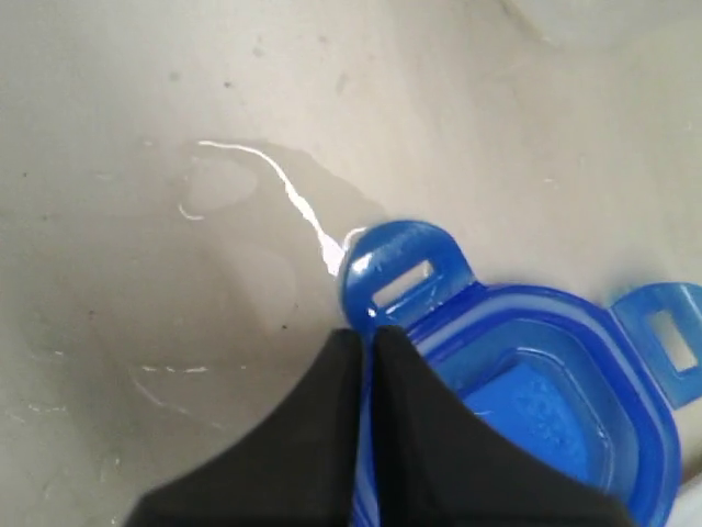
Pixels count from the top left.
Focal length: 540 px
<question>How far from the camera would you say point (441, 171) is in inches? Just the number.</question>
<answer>5.3</answer>
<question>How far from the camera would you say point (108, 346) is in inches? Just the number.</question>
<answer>4.8</answer>
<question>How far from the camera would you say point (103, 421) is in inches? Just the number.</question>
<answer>4.8</answer>
